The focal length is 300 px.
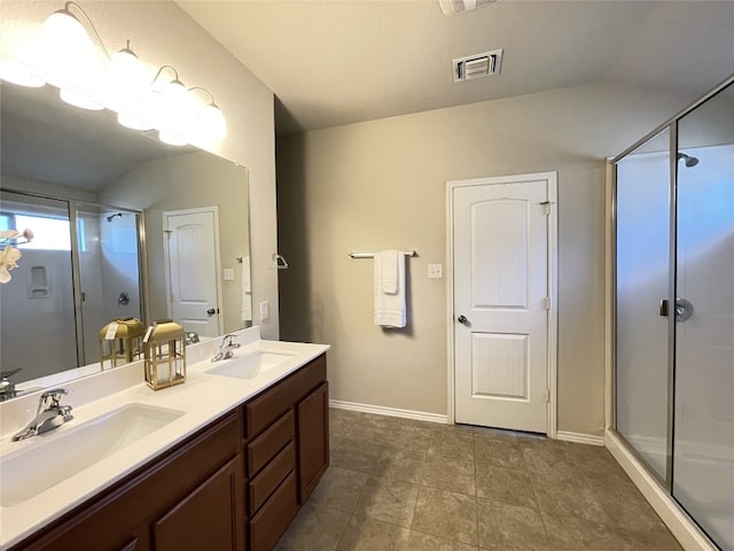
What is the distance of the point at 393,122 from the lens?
8.30 feet

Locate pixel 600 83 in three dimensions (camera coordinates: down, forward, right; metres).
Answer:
(-1.32, 2.07, 1.60)

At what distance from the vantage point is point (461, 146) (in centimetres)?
238

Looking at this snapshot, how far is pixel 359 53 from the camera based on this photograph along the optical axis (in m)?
1.77

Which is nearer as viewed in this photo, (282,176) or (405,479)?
(405,479)

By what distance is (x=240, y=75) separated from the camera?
1854mm

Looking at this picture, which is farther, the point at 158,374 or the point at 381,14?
the point at 381,14

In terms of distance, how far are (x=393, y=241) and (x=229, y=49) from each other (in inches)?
65.1

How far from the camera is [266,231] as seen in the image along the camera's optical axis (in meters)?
2.07

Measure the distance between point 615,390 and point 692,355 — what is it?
595mm

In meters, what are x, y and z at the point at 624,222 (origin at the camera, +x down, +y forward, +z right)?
(-0.35, 2.00, 1.71)

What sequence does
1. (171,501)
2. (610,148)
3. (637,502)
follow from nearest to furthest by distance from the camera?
1. (171,501)
2. (637,502)
3. (610,148)

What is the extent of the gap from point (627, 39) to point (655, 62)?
260 mm

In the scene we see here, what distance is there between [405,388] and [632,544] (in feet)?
4.98

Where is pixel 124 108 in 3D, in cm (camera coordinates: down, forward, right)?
(-70, 126, -101)

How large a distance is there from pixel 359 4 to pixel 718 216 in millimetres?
2038

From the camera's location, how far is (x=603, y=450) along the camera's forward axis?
82.5 inches

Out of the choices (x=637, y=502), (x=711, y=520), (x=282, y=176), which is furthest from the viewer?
(x=282, y=176)

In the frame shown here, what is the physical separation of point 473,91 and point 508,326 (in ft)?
5.74

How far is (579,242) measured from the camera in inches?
84.7

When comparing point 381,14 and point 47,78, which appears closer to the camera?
point 47,78

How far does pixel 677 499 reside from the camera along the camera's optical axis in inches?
58.7

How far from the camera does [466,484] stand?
1.79 m
